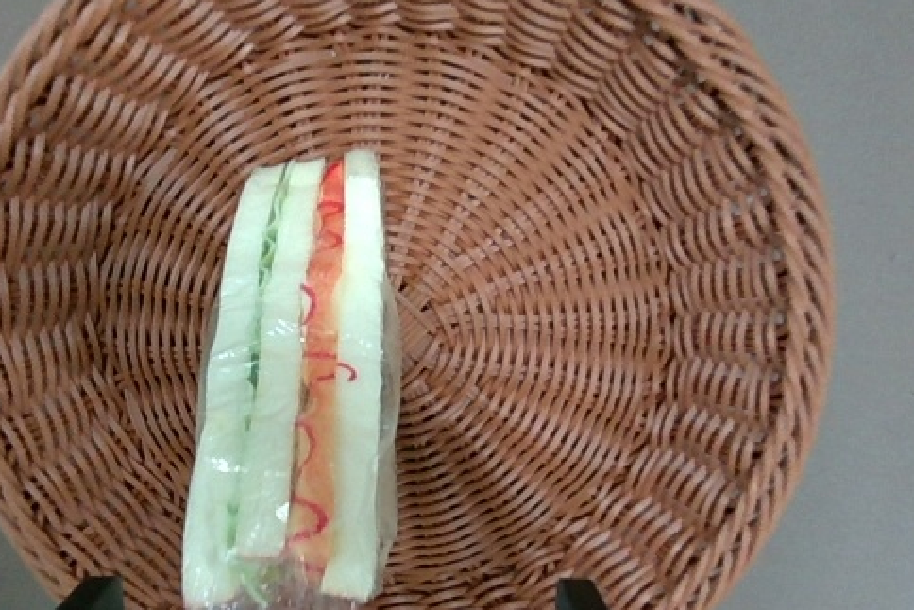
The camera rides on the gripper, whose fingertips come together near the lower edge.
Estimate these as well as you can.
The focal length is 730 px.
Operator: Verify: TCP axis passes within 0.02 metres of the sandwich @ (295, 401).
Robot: Nope
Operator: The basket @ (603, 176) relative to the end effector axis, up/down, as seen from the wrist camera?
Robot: Up by 0.099 metres
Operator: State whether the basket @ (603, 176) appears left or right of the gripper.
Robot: Right
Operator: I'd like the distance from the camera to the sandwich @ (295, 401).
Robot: 0.194 metres
